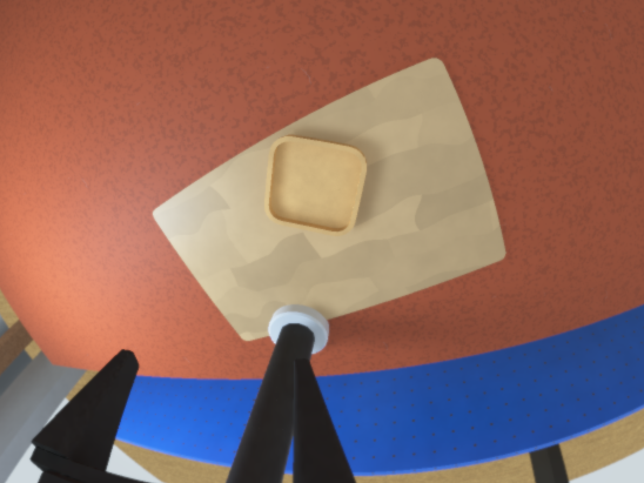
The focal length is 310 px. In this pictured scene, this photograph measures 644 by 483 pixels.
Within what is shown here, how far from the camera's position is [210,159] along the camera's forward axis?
1.199ft

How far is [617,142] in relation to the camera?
10.59 inches

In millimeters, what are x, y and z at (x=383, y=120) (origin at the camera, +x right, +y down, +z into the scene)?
(67, -130, 317)

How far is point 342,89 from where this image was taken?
0.310 metres

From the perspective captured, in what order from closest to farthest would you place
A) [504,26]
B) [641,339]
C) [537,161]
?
[504,26] < [537,161] < [641,339]

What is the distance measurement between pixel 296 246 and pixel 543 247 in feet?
1.103

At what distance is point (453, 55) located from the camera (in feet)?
0.899

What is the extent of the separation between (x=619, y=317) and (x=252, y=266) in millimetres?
879

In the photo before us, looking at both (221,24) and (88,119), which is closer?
(221,24)

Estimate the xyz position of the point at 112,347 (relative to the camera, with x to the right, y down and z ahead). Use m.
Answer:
(-0.501, 0.253, 0.607)

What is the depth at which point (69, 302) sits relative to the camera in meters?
0.563

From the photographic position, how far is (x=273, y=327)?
17.66 inches

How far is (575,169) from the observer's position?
30.0 cm

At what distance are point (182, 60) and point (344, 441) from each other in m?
0.711

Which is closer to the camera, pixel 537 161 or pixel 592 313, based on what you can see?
pixel 537 161

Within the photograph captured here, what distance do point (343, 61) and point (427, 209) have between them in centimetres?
19.1

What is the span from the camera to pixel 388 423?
0.568 m
